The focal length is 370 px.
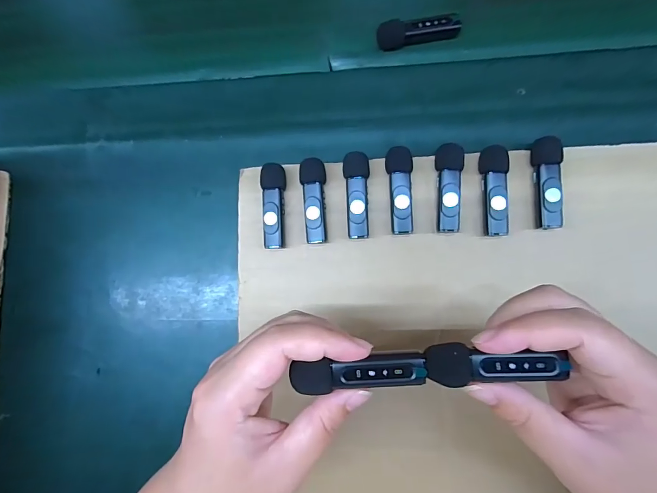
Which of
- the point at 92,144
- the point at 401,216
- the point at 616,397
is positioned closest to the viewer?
the point at 616,397

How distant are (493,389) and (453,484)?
14.5 centimetres

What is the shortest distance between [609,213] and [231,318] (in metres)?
0.29

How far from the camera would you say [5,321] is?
297 millimetres

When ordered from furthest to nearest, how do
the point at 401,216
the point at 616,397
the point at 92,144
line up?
the point at 92,144, the point at 401,216, the point at 616,397

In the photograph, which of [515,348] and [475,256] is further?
[475,256]

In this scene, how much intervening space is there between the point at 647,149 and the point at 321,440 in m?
0.30

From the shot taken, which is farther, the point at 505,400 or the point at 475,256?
the point at 475,256

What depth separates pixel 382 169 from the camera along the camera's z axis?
27.7 centimetres

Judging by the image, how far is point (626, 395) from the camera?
15.8cm

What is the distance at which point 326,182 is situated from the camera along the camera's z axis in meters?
0.28

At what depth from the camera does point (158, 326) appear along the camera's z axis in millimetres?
292

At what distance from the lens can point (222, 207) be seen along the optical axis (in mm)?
295

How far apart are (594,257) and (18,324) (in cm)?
44.9

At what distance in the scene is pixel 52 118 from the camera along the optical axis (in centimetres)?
40.0

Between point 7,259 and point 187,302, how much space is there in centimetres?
16.5

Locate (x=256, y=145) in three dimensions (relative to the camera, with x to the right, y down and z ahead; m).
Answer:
(-0.061, -0.085, 0.307)

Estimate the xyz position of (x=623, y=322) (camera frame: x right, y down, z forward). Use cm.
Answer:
(20.1, 5.2, 25.9)

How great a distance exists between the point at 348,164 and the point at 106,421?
28.3 centimetres

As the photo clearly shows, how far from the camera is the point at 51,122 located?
1.306ft

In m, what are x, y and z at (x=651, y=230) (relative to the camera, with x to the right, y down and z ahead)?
(0.220, -0.011, 0.260)

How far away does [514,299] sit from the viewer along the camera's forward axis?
0.632 ft
